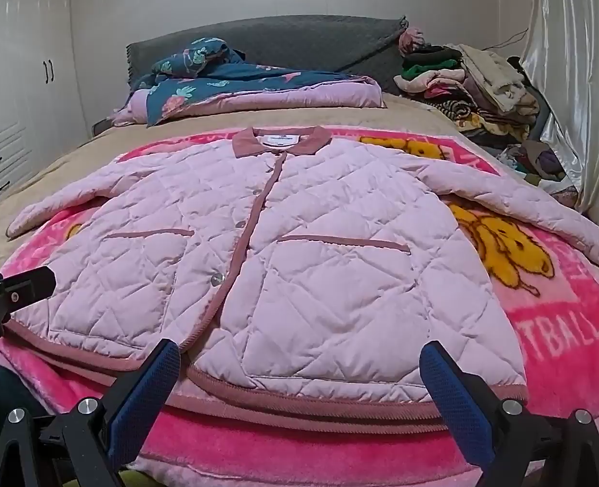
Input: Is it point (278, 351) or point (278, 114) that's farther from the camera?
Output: Point (278, 114)
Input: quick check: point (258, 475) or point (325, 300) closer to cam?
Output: Point (258, 475)
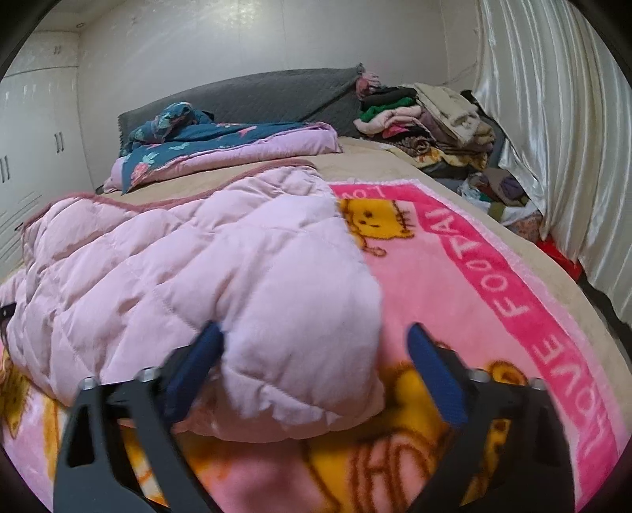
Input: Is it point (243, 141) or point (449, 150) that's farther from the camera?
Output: Point (449, 150)
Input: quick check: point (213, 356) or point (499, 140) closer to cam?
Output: Point (213, 356)
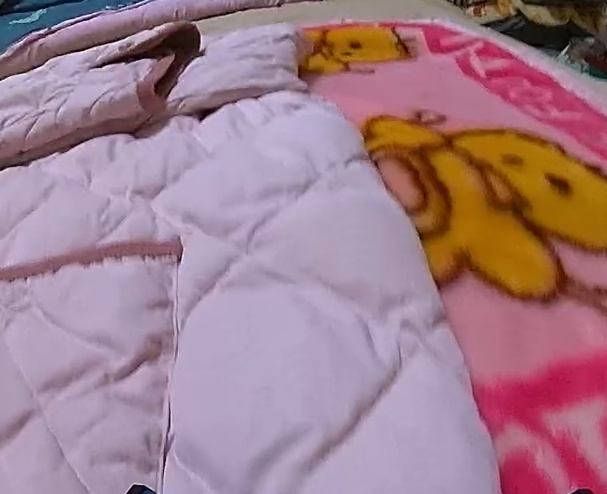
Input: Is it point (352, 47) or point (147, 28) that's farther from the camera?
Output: Point (147, 28)
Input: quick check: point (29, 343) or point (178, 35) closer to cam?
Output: Point (29, 343)
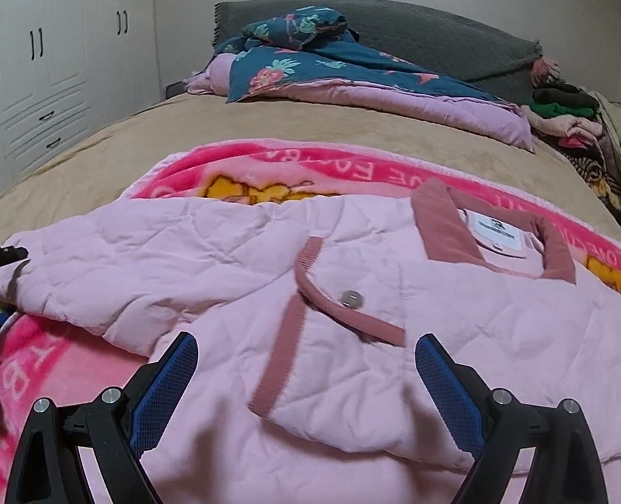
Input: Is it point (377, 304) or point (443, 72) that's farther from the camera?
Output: Point (443, 72)
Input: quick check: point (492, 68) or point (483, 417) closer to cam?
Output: Point (483, 417)
